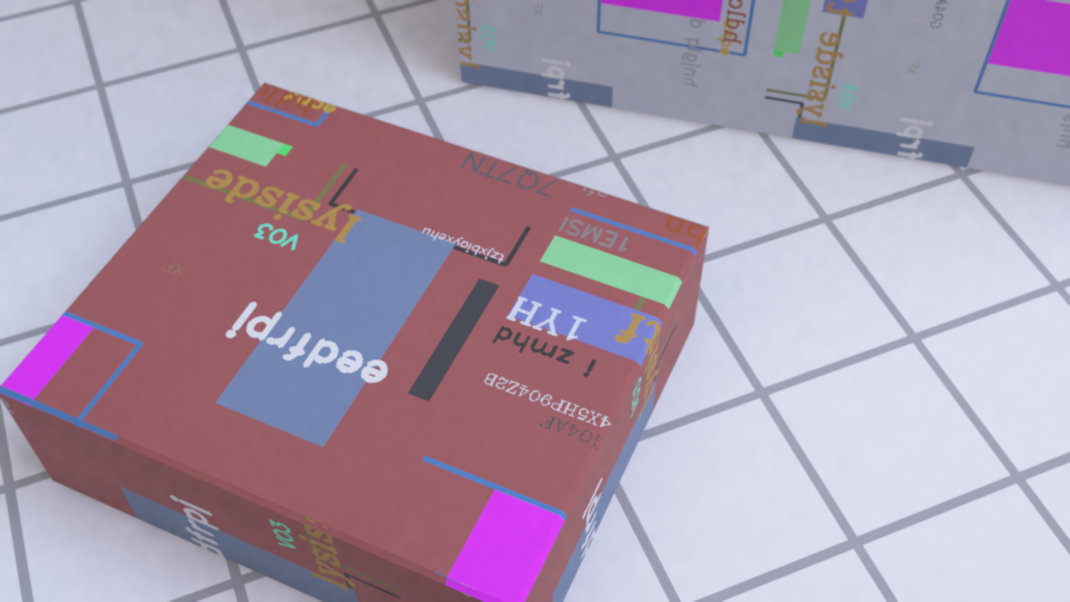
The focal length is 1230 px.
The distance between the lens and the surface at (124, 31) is 27.0 cm.
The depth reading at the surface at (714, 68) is 23.7 cm.
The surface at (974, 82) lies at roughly 22.5 cm from the camera.
